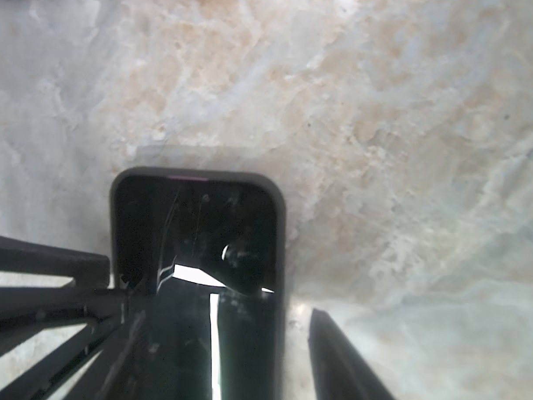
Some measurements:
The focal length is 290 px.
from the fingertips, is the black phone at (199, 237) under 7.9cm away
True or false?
true
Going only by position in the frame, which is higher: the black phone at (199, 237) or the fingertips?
the black phone at (199, 237)
